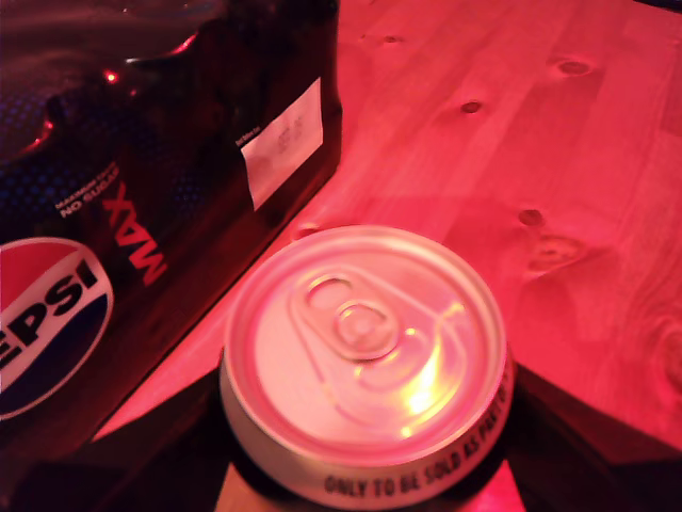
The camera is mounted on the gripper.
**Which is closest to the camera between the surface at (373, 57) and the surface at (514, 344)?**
The surface at (514, 344) is in front.

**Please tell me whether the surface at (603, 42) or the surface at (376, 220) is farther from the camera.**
The surface at (603, 42) is the farther one.

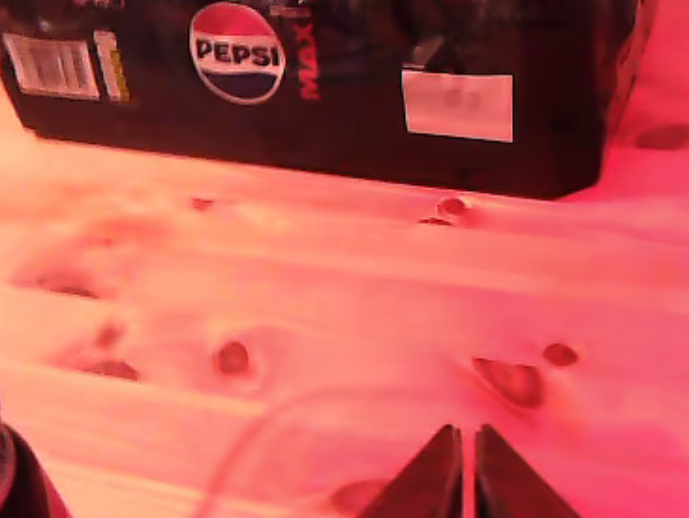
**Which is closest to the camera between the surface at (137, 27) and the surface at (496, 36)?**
The surface at (496, 36) is in front.

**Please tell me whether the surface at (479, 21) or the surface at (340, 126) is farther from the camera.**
The surface at (340, 126) is the farther one.

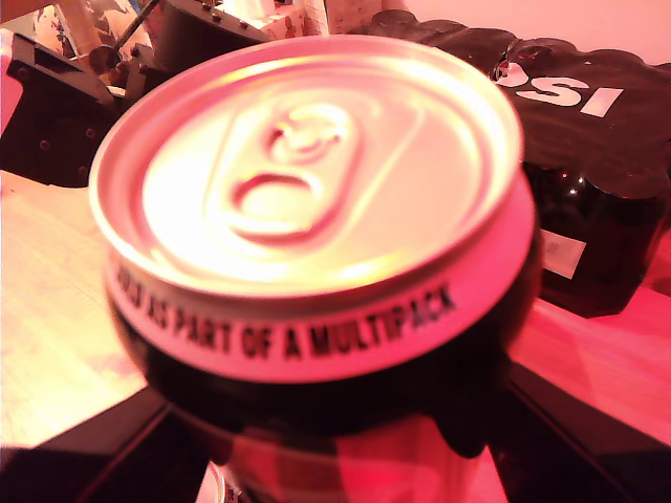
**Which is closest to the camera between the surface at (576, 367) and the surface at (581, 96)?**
The surface at (576, 367) is in front.

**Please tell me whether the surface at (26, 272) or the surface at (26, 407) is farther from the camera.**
The surface at (26, 272) is the farther one.

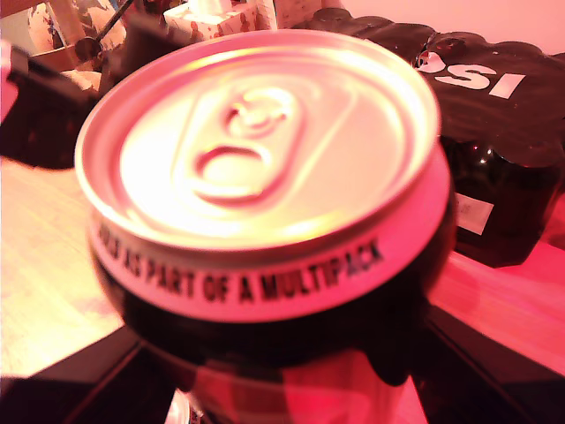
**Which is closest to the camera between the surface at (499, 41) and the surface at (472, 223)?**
The surface at (472, 223) is in front.

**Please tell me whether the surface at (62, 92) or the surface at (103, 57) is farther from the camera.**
The surface at (103, 57) is the farther one.

